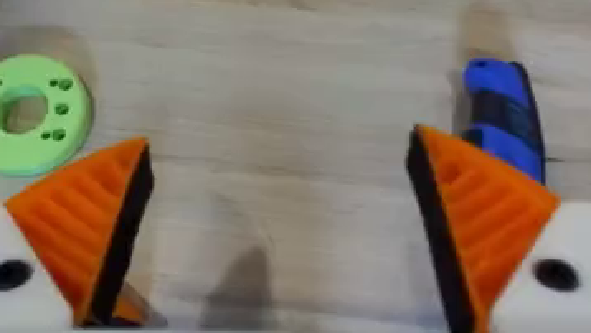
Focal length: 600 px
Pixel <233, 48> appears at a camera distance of 45 cm.
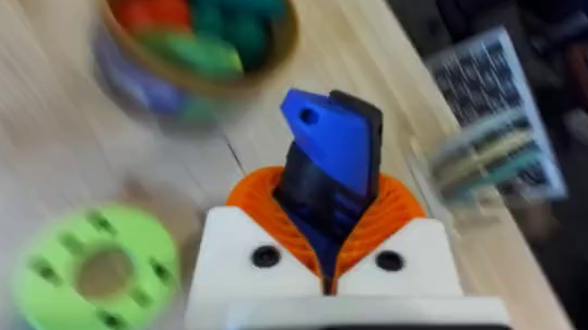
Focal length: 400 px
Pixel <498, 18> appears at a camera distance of 143 cm.
